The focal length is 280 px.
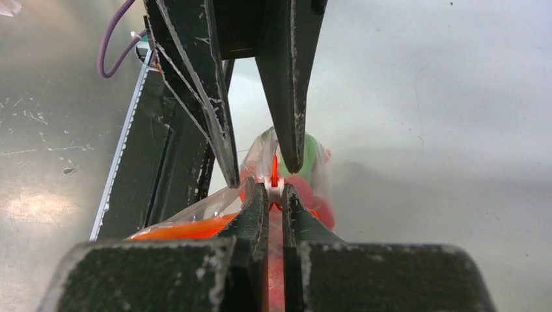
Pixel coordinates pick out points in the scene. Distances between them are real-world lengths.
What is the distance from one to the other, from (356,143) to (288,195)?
0.325 m

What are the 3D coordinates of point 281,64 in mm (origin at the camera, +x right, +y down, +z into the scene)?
(1, -43, 129)

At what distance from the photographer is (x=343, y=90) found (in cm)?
44.9

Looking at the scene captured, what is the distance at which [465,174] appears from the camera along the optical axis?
1.365 ft

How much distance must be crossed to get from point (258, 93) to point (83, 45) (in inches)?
11.73

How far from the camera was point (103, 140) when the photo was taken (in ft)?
1.338

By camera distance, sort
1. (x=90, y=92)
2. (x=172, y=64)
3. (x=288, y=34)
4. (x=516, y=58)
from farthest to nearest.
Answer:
1. (x=516, y=58)
2. (x=90, y=92)
3. (x=172, y=64)
4. (x=288, y=34)

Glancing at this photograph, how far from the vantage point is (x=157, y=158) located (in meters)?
0.401

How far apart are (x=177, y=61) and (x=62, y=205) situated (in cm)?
35.3

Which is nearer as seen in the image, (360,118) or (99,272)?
(99,272)

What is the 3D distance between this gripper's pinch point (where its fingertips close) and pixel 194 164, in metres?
0.281

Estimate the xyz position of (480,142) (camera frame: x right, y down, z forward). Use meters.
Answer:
(0.314, -0.023, 0.432)

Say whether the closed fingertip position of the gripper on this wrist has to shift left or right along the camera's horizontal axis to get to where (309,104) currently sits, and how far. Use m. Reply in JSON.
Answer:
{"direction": "right", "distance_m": 0.050}

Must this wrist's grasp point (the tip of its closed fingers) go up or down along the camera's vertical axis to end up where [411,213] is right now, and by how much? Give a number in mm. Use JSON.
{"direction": "down", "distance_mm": 63}

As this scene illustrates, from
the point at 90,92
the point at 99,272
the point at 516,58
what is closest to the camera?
the point at 99,272

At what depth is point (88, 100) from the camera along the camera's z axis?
425 mm

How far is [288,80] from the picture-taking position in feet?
0.415

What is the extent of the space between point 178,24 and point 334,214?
333mm

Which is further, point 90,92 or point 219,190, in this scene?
point 90,92

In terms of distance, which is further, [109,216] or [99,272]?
[109,216]

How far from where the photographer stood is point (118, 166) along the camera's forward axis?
1.300 ft

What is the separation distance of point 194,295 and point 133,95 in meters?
0.466

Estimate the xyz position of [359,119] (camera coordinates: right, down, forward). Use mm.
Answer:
(127, -58, 436)

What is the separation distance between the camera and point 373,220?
0.392 m

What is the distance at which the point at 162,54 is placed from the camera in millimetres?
152

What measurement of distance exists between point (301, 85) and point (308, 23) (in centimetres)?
2.6

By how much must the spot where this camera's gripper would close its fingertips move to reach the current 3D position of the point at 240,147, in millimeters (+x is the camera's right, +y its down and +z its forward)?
(-56, -32, 268)
